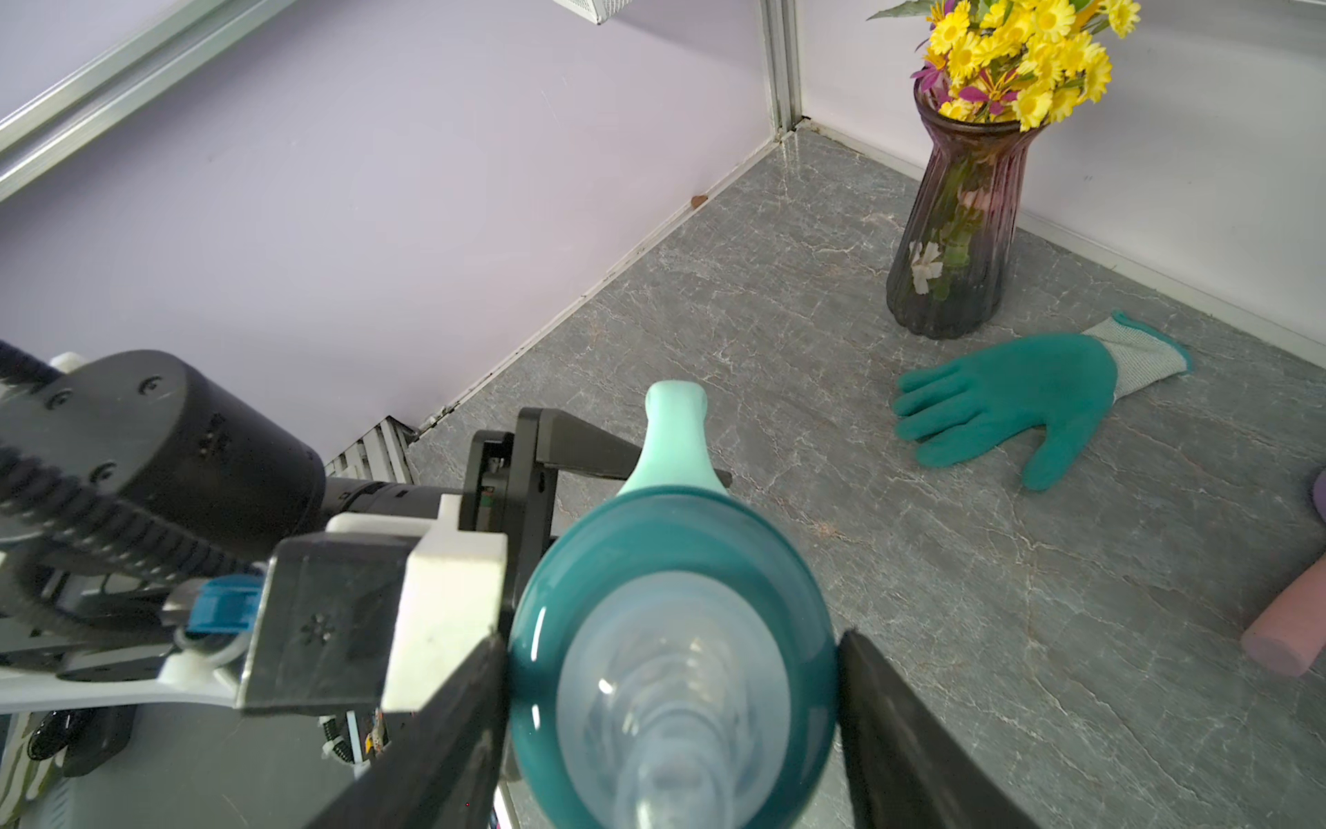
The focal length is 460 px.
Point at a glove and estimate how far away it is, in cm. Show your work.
Location: (1052, 381)
Edges: (1025, 337), (1066, 470)
Size in pixels = √((1066 - 1025)² + (470 - 337)²) = 139 px
Actual size ≈ 11.7 cm
Distance from the camera = focal length × actual size / size in pixels = 460 × 11.7 / 139 = 38.7 cm
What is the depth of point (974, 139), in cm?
30.5
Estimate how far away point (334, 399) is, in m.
0.58
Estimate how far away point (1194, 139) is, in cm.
35.9
